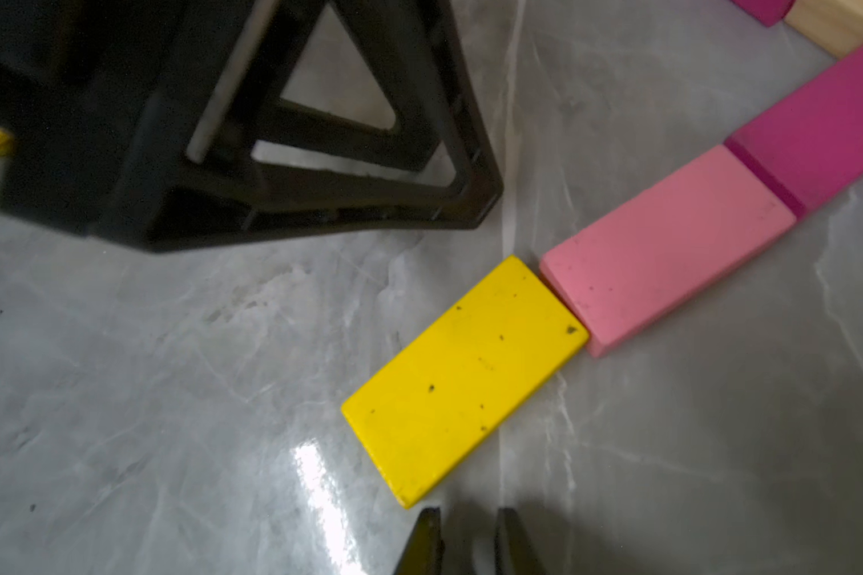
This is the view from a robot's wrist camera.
Are the gripper and the yellow block located at <492, 349> aligned to within 2 centimeters? Reply YES or NO.
Answer:
NO
From the wrist cam's point of view, where is the pink block located at <629, 268> relative to the gripper's aim, horizontally and vertically? (in centimetres)
Answer:
4.1 centimeters right, 5.2 centimeters up
What's the distance from my viewpoint to the pink block located at <629, 268>? (in centimetres)
Answer:
around 10.1 centimeters
